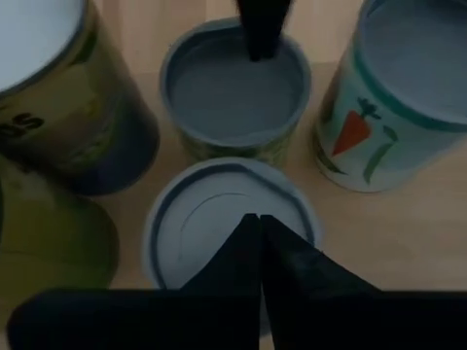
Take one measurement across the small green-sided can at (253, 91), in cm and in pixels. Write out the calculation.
Real size ≈ 6.4 cm
Edges: (160, 85), (309, 95)
Size in the image = √((309 − 160)² + (95 − 85)²) = 149 px
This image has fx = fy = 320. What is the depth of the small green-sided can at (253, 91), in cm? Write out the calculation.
Depth = focal length × real size / size in the image = 320 × 6.4 / 149 = 13.7 cm
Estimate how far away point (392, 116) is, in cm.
11.0
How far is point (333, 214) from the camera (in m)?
0.177
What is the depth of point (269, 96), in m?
0.140
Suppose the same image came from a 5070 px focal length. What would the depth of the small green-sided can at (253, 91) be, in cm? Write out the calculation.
Depth = focal length × real size / size in the image = 5070 × 6.4 / 149 = 217.8 cm
